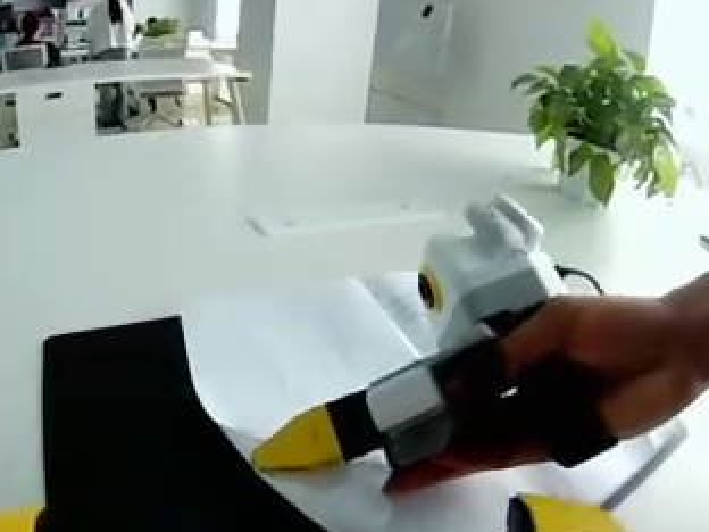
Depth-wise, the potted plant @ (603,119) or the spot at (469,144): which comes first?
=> the potted plant @ (603,119)
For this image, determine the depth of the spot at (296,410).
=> about 322 mm
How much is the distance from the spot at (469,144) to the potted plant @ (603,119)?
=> about 461 mm
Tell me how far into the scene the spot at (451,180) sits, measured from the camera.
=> about 893 mm
